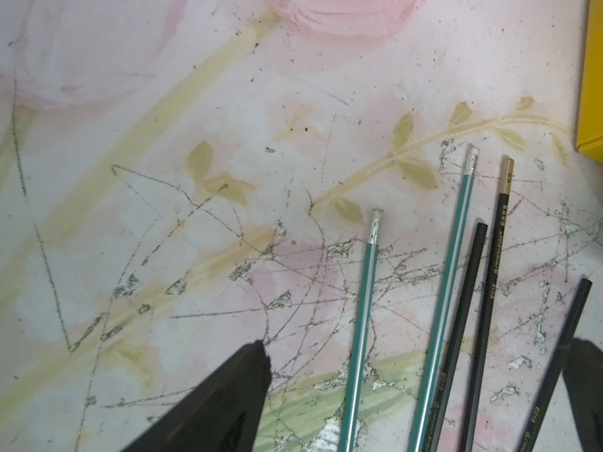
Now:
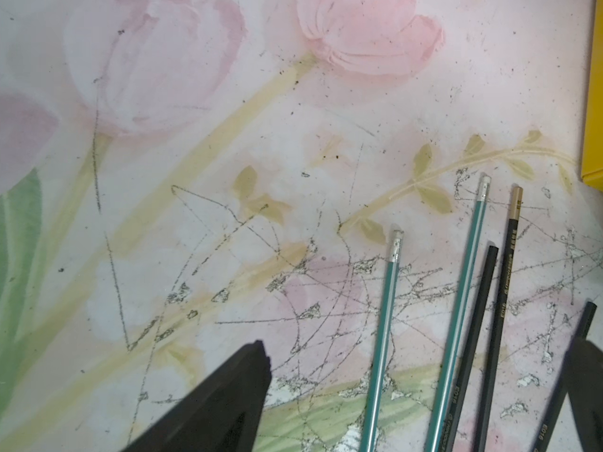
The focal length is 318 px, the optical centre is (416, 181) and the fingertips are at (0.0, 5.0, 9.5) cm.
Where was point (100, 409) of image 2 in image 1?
[39, 417]
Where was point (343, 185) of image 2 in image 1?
[314, 161]
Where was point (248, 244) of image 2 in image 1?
[206, 229]
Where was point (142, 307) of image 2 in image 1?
[84, 303]
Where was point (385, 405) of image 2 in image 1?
[366, 396]
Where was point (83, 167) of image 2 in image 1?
[1, 145]
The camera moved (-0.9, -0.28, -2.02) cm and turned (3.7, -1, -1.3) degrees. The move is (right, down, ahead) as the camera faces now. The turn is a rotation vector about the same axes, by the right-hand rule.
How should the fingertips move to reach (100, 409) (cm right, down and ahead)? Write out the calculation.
Same point in image 1: (39, 417)
Lens distortion: small
Corrected for the turn = (39, 417) rotated by (-3.7, 1, 1.3) degrees = (28, 436)
Shift in x = 28 - 100 = -72 px
Pixels from centre = 28 - 416 = -388 px
Depth = (focal length * move right - pixels from centre * move ahead) / shift = (318 * (-0.9) - (-388) * (-2.02)) / (-72) = (-286.2 - 783.76) / (-72) = -1069.96 / (-72) = 14.9 cm
Right of the camera: about -14.9 cm
Down from the camera: about 10.0 cm
From the fingertips = (right, down, depth) - fingertips = (-14.9, 10.0, 14.9) - (0.0, 5.0, 9.5) = (-14.9, 5.0, 5.4) cm
Would closing now pinch that exact spot? no
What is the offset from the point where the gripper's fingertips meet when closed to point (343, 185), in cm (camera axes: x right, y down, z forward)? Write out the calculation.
Same point in image 1: (314, 161)
Lens distortion: small
Corrected for the turn = (314, 161) rotated by (-3.7, 1, 1.3) degrees = (321, 179)
Shift in x = 321 - 343 = -22 px
Pixels from centre = 321 - 416 = -95 px
Depth = (focal length * move right - pixels from centre * move ahead) / shift = (318 * (-0.9) - (-95) * (-2.02)) / (-22) = (-286.2 - 191.9) / (-22) = -478.1 / (-22) = 21.7 cm
Right of the camera = (x - centre x) * depth / focal length = (343 - 416) * 21.7 / 318 = -5.0 cm
Down from the camera = (y - centre y) * depth / focal length = (185 - 181) * 21.7 / 318 = 0.3 cm
From the fingertips = (right, down, depth) - fingertips = (-5.0, 0.3, 21.7) - (0.0, 5.0, 9.5) = (-5.0, -4.7, 12.2) cm
Would closing now pinch that exact spot? no
